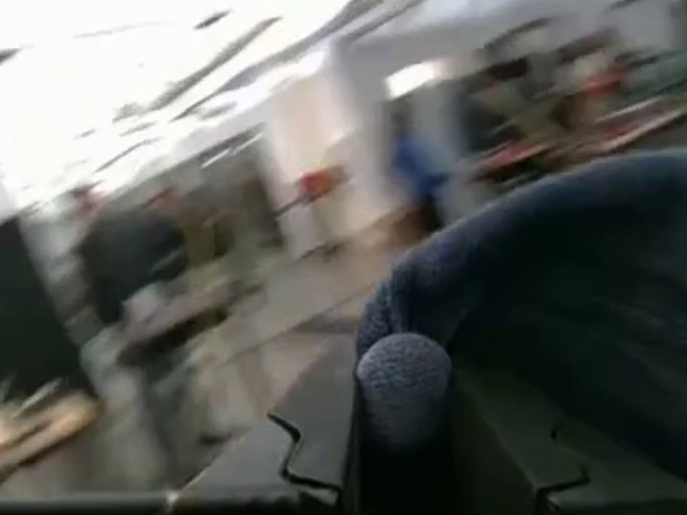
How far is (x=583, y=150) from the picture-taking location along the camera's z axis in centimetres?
476.9

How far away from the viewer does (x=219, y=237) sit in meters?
2.86

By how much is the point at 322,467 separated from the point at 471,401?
0.081ft

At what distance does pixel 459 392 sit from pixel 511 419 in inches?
0.44

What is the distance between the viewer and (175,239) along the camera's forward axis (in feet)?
9.19

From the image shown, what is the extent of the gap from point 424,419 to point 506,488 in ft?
0.08

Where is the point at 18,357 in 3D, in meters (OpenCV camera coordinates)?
(-1.446, 0.443, 2.757)

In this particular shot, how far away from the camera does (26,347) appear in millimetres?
2797

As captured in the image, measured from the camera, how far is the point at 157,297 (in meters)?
2.89

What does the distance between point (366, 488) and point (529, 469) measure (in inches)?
1.29

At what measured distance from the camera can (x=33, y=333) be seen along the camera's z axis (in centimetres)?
285.4

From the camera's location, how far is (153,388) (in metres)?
3.03

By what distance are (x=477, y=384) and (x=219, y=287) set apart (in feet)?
9.36

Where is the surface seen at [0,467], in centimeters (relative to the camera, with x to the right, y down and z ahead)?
(-120.1, 73.5, 217.2)

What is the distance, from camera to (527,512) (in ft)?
0.20

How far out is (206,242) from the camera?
2.84m

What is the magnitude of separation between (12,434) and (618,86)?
4.76m

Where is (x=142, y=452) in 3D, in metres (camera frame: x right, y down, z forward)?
(-0.976, 0.941, 3.025)
